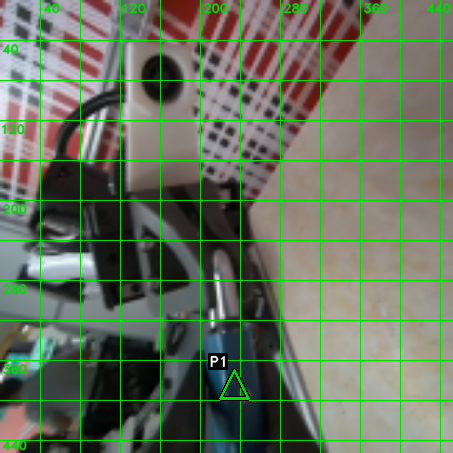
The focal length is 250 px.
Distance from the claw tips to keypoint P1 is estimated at 0.028 meters.
